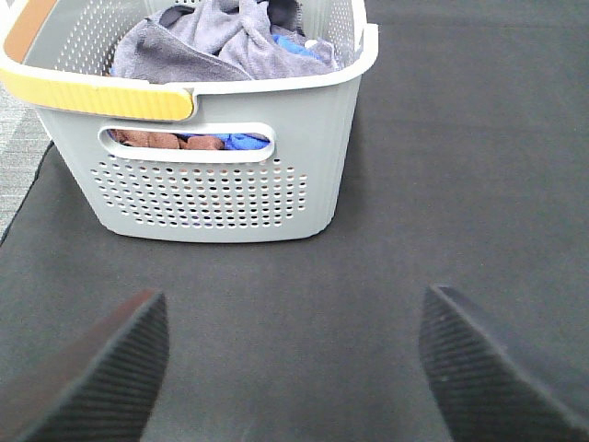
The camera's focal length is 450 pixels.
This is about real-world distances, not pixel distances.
distance from the spot at pixel [583, 284] to the spot at pixel [583, 196] is roughly 11.2 centimeters
Between the spot at pixel [70, 419] and the spot at pixel [583, 196], the one that comes first in depth is the spot at pixel [70, 419].
Comparing the spot at pixel [443, 121] with the spot at pixel [583, 284], the object at greater depth is the spot at pixel [443, 121].
The direct distance between the spot at pixel [70, 419] and the spot at pixel [157, 331] works out to 4.0 centimeters.
Along the camera's viewing axis, the spot at pixel [117, 157] is 33.4 centimeters out.
Measured from the camera, the closer of the spot at pixel [157, 331] and the spot at pixel [313, 105] is the spot at pixel [157, 331].
